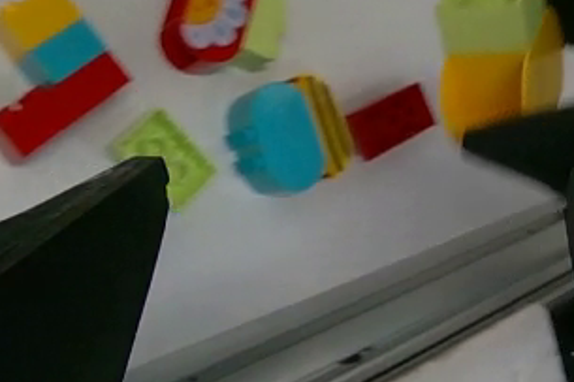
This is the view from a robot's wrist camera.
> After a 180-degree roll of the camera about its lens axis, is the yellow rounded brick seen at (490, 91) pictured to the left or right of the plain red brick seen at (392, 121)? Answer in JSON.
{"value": "left"}
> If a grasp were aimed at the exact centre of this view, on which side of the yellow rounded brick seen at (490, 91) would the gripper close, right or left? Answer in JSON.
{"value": "left"}
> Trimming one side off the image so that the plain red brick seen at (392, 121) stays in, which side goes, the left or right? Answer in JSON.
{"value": "left"}
